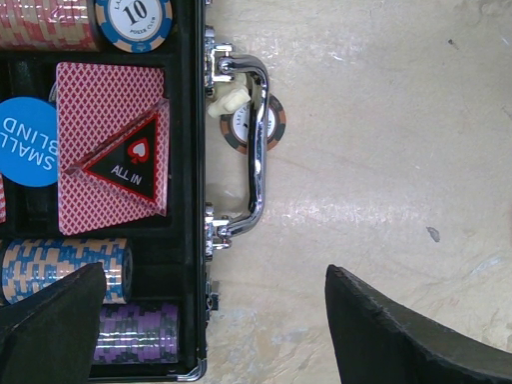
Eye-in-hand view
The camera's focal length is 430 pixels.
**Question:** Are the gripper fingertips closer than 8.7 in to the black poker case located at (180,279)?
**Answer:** Yep.

